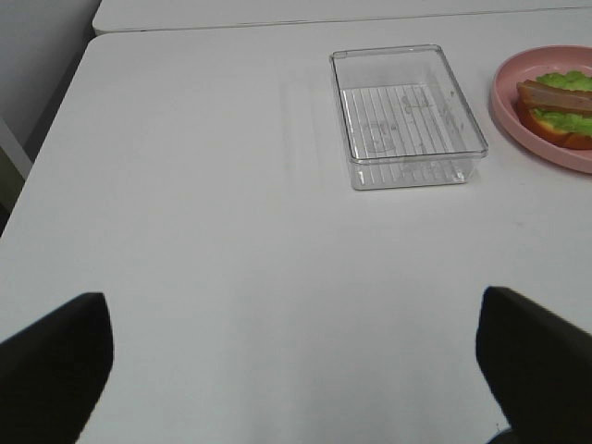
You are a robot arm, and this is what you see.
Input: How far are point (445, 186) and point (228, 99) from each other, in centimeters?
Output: Best guess: 28.4 centimeters.
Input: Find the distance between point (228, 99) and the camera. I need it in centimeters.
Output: Around 57.5 centimeters.
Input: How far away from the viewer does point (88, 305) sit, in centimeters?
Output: About 10.7 centimeters from the camera.
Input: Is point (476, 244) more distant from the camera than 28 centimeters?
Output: yes
